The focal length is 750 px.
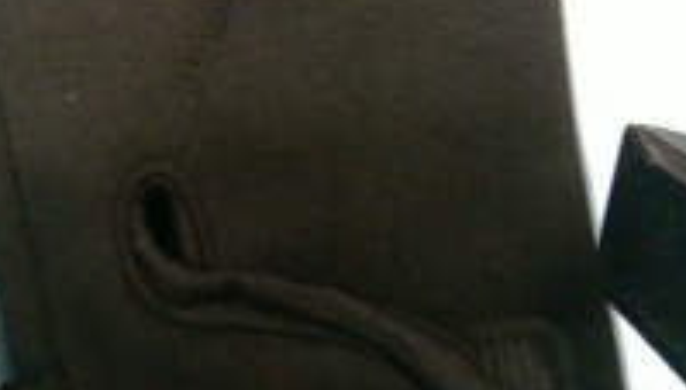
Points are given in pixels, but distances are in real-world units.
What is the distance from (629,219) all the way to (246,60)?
0.169ft

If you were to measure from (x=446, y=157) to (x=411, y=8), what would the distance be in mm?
20

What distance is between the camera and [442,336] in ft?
0.334

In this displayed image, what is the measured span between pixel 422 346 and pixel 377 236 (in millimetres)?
16

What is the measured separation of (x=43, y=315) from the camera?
0.361 ft

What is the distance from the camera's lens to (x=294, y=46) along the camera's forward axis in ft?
0.333

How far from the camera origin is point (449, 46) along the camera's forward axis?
0.104 meters

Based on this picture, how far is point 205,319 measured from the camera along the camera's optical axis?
3.96 inches

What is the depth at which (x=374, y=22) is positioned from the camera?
10.2 centimetres

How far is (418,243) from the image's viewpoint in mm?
105

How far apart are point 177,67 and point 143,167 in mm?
15

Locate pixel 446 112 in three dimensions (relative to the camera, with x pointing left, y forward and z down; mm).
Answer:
(-13, 104, -11)

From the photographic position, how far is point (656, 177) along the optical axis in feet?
0.299

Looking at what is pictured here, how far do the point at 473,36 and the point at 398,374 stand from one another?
4.6 centimetres

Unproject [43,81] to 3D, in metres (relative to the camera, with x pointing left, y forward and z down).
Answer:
(0.045, 0.105, -0.017)

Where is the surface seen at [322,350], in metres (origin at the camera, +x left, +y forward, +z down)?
(0.003, 0.099, 0.020)

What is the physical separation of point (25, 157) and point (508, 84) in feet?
0.230

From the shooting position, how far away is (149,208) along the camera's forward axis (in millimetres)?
105
